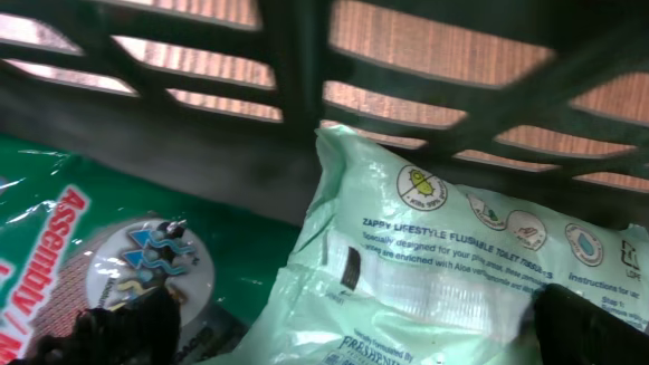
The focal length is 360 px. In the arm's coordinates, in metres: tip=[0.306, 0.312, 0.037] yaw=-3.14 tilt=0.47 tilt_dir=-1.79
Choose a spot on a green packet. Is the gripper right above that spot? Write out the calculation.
Green packet: pixel (95, 223)
Going straight down, the gripper lands at: (356, 307)
Offset right in the image ≈ -0.075 m
Offset up in the image ≈ 0.019 m
Image right, in the arm's axes = (cos(yaw), sin(yaw)) = (cos(-3.14), sin(-3.14)) = (-1.000, -0.002)
Image up, in the arm's axes = (-sin(yaw), cos(yaw)) = (0.002, -1.000)
Move = offset right * image right + offset up * image up = -0.075 * (-1.000, -0.002) + 0.019 * (0.002, -1.000) = (0.075, -0.019) m
Target = tip + move = (0.306, 0.312) + (0.075, -0.019) = (0.381, 0.293) m
Length of the move = sqrt(0.075^2 + (-0.019)^2) = 0.077 m
Lined up (within 0.02 m)? 0.077 >= 0.02, so no
